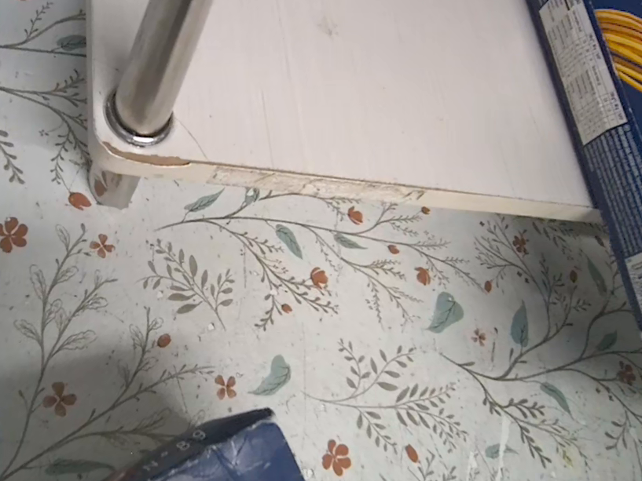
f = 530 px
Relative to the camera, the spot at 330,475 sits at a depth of 11.0 inches.
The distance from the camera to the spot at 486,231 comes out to 16.4 inches.
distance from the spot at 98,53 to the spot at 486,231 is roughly 11.5 inches
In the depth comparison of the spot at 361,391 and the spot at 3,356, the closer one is the spot at 3,356.
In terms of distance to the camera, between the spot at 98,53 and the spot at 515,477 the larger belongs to the spot at 515,477.
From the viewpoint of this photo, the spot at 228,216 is 11.9 inches away.
